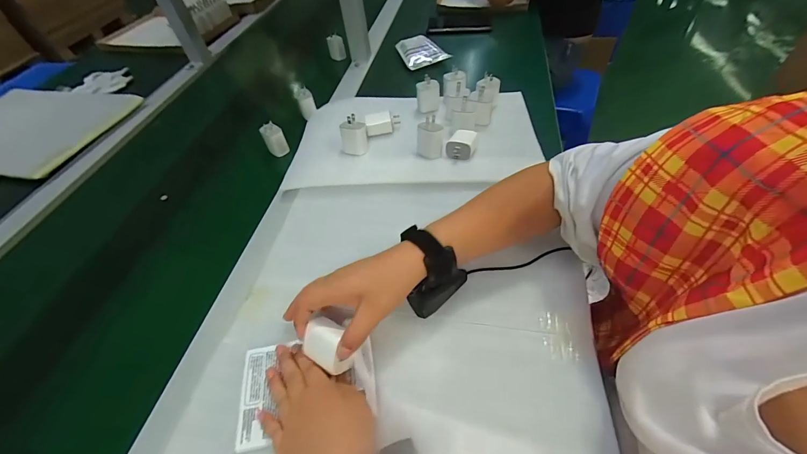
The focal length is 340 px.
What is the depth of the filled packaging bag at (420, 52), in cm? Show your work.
Edges: (407, 68), (449, 54)
True span ≈ 10.5 cm
Span in the image = √((449 - 407)² + (68 - 54)²) = 44 px
Distance = focal length × true span / span in the image = 340 × 10.5 / 44 = 81.1 cm
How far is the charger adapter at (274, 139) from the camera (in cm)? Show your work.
Edges: (266, 123), (283, 156)
True span ≈ 6.7 cm
Span in the image = √((283 - 266)² + (156 - 123)²) = 37 px
Distance = focal length × true span / span in the image = 340 × 6.7 / 37 = 61.6 cm
